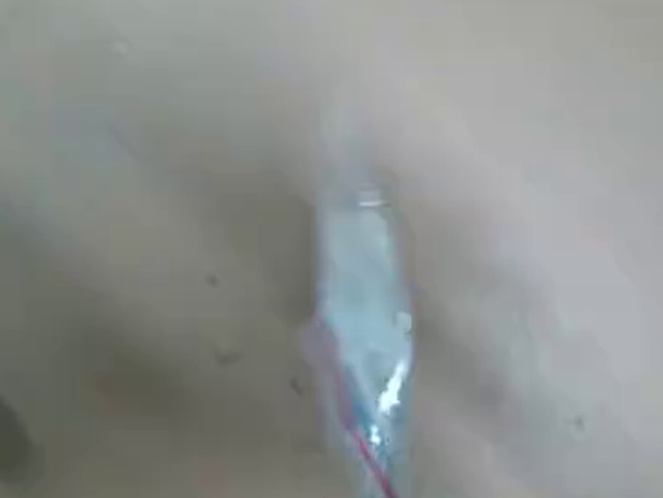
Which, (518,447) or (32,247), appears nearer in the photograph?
(518,447)

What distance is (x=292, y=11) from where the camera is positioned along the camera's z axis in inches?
13.57

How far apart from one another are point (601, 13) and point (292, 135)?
0.505ft

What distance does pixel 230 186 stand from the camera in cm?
34.9

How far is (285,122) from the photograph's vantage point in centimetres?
34.5

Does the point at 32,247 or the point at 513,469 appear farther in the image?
the point at 32,247

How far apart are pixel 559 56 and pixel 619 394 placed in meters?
0.163

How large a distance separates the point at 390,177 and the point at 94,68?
146 millimetres

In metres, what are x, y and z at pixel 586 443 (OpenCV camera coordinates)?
(0.124, 0.094, 0.326)

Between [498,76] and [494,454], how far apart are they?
0.180 m

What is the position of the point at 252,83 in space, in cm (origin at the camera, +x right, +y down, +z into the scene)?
(-3.5, -7.6, 34.7)

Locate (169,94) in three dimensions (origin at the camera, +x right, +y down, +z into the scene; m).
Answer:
(-0.073, -0.071, 0.353)

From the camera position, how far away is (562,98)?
1.074ft

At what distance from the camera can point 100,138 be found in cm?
35.7

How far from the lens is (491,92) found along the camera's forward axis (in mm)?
332

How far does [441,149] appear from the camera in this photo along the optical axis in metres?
0.335

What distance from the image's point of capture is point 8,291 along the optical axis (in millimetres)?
364

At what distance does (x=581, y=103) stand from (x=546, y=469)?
17.6 centimetres

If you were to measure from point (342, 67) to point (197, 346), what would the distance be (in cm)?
14.9

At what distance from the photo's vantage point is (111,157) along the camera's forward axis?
1.170 feet
